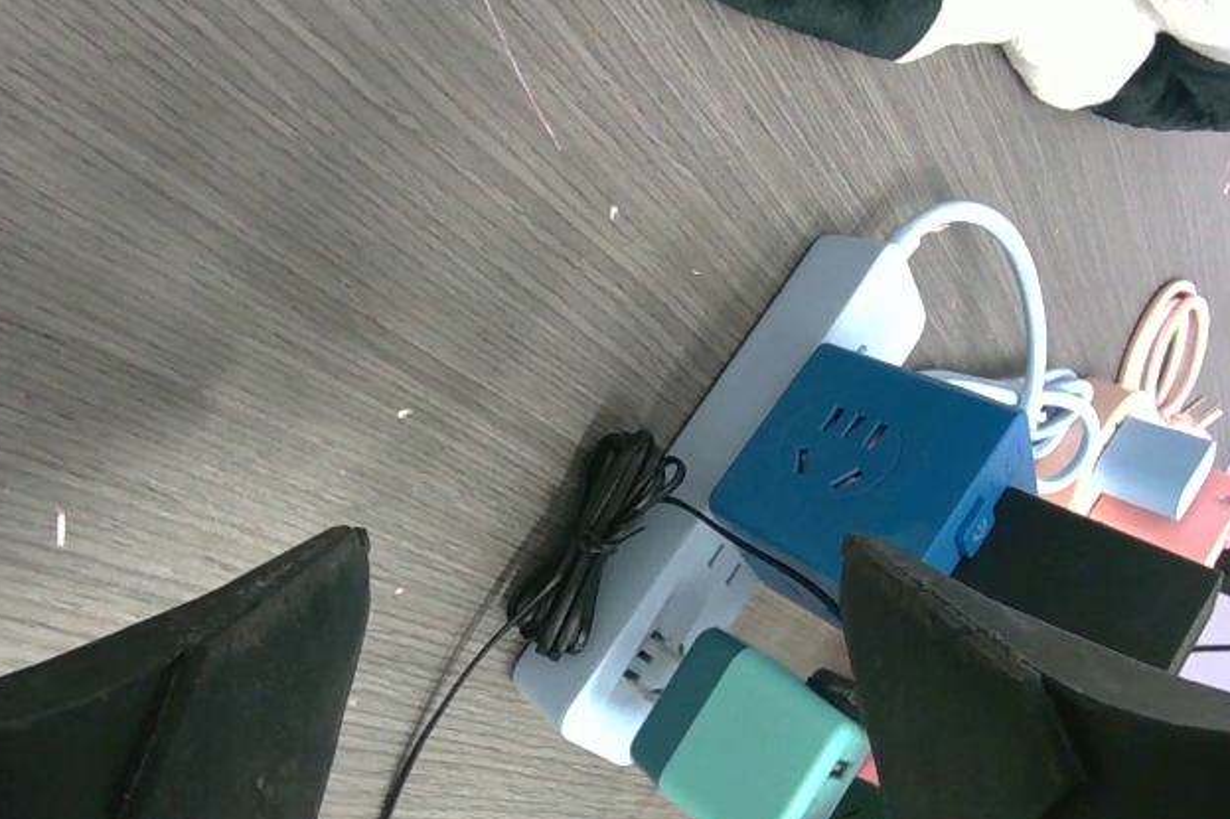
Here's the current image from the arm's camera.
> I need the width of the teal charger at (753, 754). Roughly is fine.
5 cm
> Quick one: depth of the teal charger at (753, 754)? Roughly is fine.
20 cm
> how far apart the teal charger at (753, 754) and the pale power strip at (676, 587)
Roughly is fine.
5 cm
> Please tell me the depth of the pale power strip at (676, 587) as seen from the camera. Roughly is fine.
24 cm
